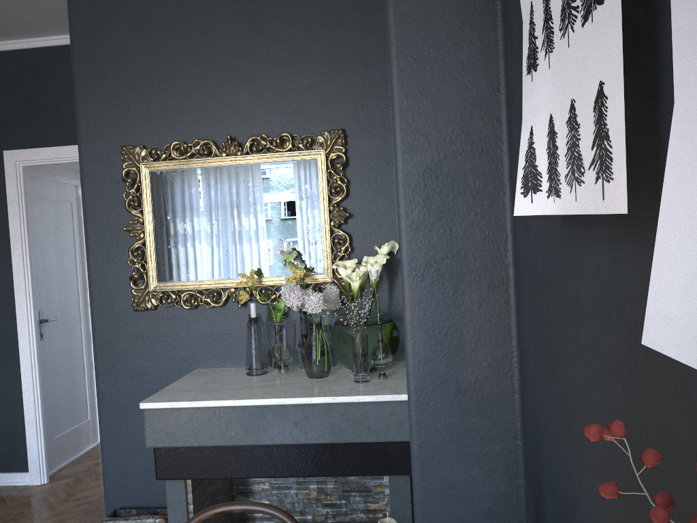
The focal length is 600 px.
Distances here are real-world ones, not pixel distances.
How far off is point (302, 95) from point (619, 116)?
2360 mm

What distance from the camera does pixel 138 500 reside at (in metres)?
2.89

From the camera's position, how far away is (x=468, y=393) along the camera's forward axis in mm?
1621

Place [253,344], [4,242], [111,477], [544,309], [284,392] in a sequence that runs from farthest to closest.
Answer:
[4,242] → [111,477] → [253,344] → [284,392] → [544,309]

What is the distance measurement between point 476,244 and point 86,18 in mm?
2261

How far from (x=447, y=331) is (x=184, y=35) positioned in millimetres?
1978

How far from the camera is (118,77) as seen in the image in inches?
111

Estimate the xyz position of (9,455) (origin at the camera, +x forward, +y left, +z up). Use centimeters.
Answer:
(418, 234, -127)

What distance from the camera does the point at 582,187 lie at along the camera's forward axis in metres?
0.62

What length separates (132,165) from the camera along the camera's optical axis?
2.79m

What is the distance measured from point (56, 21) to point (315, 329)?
276 cm

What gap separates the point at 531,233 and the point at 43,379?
13.2 feet

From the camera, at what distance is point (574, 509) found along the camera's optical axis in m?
1.10

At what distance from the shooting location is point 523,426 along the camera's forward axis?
1.60 m

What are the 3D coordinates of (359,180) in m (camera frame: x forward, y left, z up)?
(2.72, -0.05, 0.41)

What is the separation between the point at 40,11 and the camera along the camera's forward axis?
359 centimetres

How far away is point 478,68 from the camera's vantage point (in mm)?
1580

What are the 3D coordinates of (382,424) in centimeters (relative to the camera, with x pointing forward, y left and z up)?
(215, -12, -55)

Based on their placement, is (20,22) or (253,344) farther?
(20,22)

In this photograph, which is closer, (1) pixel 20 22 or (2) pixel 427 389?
(2) pixel 427 389

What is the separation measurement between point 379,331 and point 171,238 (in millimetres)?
1103

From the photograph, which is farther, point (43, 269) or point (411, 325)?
point (43, 269)

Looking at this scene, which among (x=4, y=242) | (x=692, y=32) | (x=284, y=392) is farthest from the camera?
(x=4, y=242)
